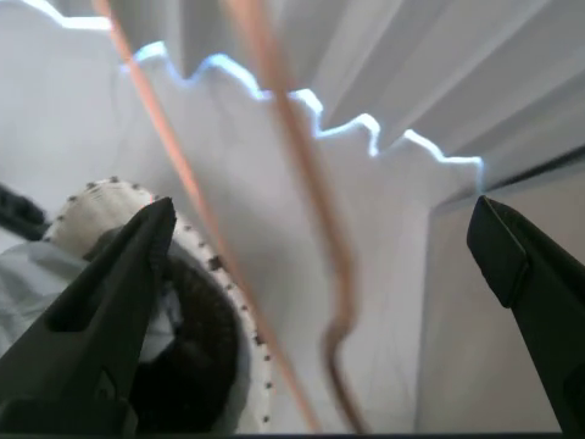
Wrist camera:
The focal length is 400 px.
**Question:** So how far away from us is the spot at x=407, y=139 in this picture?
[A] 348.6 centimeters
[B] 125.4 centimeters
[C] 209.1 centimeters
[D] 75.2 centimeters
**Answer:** [B] 125.4 centimeters

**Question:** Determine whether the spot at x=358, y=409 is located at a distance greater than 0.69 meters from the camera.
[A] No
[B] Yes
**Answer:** [B] Yes

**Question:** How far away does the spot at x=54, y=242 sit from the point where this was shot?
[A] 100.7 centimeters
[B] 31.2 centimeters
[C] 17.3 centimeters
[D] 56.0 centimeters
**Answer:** [D] 56.0 centimeters

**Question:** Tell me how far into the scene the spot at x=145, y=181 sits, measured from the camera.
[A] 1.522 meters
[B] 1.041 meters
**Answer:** [B] 1.041 meters

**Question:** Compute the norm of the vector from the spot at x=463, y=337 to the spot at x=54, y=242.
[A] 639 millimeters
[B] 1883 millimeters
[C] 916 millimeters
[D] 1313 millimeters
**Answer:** [C] 916 millimeters

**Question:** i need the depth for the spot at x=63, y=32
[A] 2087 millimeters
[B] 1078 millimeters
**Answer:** [B] 1078 millimeters

